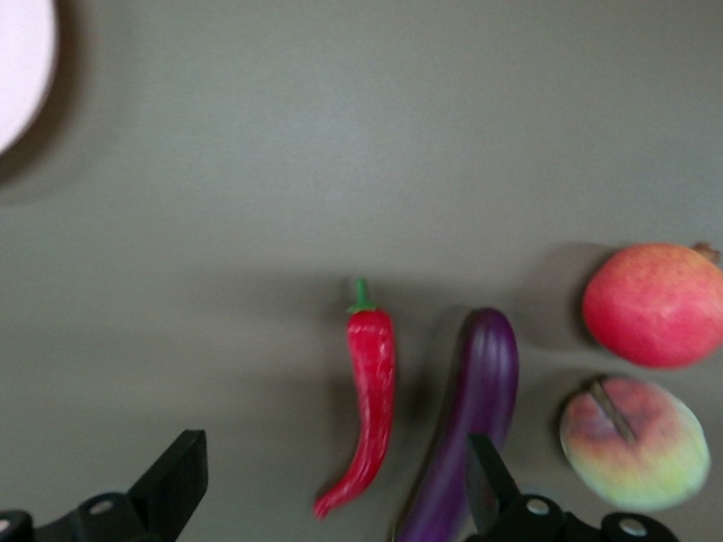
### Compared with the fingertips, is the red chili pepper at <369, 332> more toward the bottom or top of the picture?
The red chili pepper at <369, 332> is closer to the top edge than the fingertips.

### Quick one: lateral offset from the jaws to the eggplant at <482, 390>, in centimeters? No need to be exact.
Should be 8 centimeters right.

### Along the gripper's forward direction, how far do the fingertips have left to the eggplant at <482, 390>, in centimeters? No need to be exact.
Estimated 11 centimeters.

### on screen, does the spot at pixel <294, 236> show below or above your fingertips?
In the picture, the spot at pixel <294, 236> is above the fingertips.

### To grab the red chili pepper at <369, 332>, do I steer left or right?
Right!

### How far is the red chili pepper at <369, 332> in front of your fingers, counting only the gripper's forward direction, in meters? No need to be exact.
About 0.12 meters along the axis.

